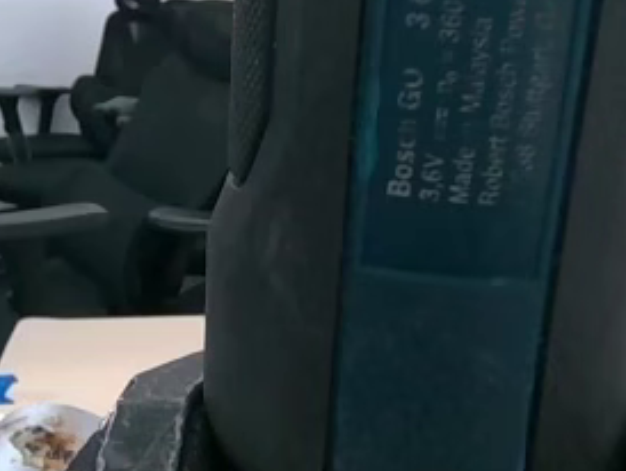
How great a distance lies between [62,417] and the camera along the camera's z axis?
0.999 feet

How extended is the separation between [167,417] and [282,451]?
0.011 m

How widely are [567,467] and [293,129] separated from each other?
0.109 feet

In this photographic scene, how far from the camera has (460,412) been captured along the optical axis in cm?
6.4

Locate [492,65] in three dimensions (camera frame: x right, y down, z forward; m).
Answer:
(0.012, -0.011, 0.059)

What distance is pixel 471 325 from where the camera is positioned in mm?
63

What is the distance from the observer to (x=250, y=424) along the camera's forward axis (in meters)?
0.070

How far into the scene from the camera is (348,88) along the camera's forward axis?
0.201 ft

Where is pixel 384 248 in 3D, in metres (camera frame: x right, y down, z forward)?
(0.005, 0.001, 0.062)

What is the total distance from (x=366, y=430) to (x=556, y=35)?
3.1 cm

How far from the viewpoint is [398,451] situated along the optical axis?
0.066 m

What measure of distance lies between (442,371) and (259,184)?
19 mm

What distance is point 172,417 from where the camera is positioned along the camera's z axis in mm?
74

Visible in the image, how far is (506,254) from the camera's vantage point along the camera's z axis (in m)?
0.061

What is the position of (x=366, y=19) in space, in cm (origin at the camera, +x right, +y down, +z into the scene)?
(0.4, -1.4, 6.0)

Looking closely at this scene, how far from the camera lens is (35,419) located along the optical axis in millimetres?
302
